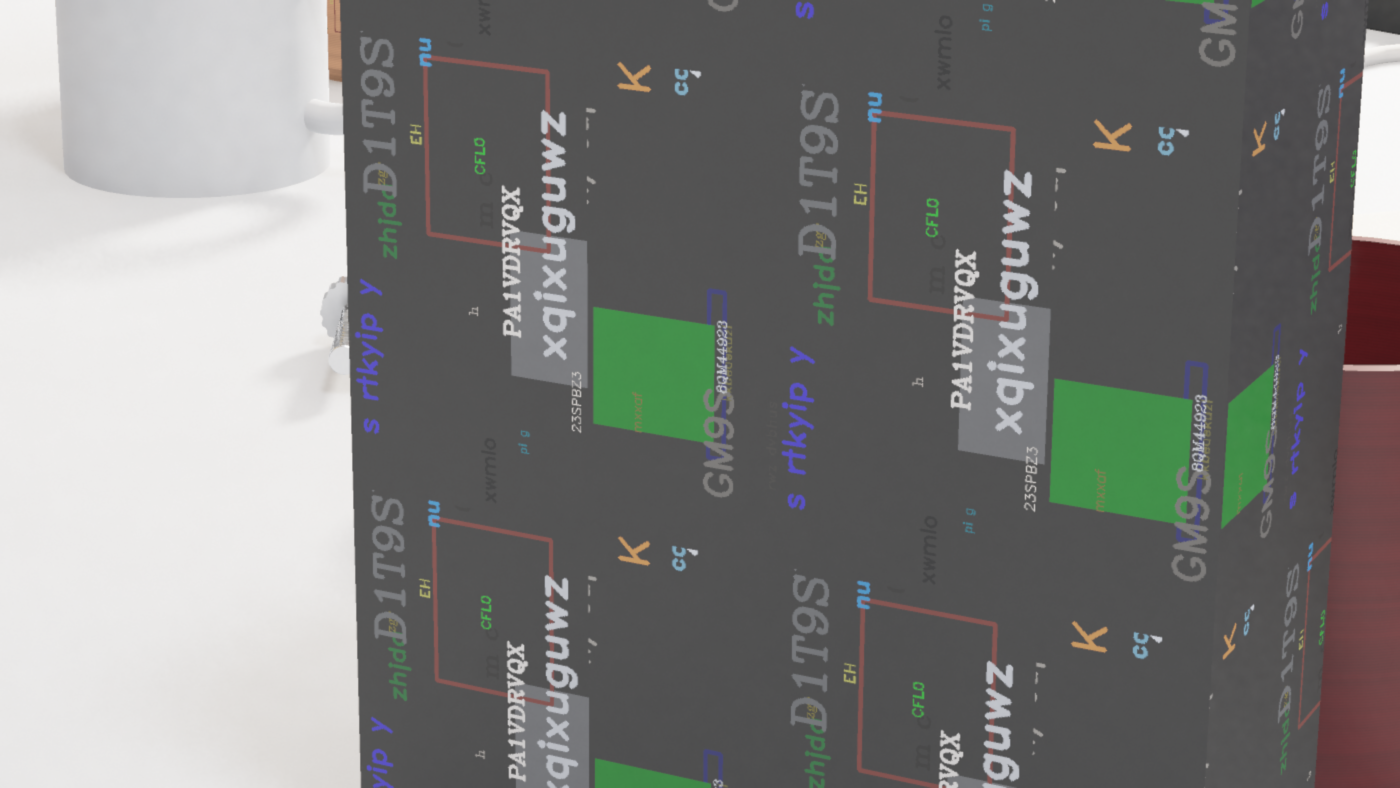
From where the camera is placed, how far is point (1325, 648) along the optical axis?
0.60m

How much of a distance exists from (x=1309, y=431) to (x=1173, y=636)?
50 mm

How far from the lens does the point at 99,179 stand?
1048mm

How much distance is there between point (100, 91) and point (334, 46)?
0.502ft

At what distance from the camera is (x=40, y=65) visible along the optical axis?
3.967ft

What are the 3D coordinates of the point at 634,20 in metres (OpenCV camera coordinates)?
(-0.010, -0.059, 0.542)

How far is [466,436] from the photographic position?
579mm

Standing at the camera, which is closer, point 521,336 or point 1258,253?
point 1258,253

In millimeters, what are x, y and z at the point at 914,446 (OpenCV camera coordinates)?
(34, 8, 540)

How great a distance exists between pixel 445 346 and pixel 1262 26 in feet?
0.50

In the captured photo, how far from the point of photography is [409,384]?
581 mm

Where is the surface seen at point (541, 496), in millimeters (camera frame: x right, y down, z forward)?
(-27, 17, 575)

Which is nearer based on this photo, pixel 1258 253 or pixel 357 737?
pixel 1258 253

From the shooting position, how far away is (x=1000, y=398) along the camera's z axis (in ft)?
1.74

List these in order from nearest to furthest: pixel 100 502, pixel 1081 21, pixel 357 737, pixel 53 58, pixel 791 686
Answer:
pixel 1081 21 → pixel 791 686 → pixel 357 737 → pixel 100 502 → pixel 53 58

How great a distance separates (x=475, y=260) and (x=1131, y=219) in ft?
0.38

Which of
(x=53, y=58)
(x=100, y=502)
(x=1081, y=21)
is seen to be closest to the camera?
(x=1081, y=21)

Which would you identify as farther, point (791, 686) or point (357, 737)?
point (357, 737)

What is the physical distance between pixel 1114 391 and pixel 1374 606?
0.10 meters

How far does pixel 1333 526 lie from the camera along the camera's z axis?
59.4 cm

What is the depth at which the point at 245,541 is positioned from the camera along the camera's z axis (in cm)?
76.4

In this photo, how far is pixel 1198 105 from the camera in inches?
19.81

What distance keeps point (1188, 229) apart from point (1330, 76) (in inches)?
1.84
